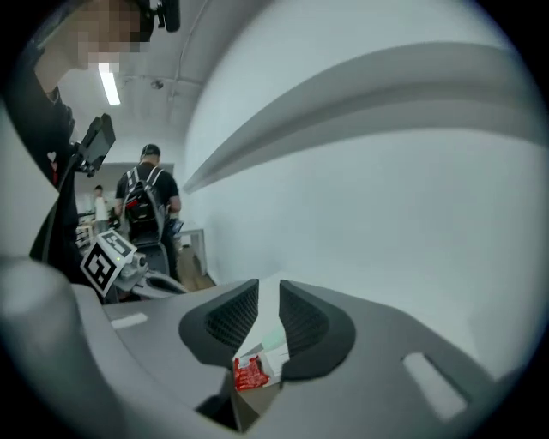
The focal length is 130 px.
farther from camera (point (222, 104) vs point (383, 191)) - Point (222, 104)
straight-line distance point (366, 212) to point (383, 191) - 8.7 cm
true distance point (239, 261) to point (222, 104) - 139.4 cm
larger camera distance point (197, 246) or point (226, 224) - Point (197, 246)
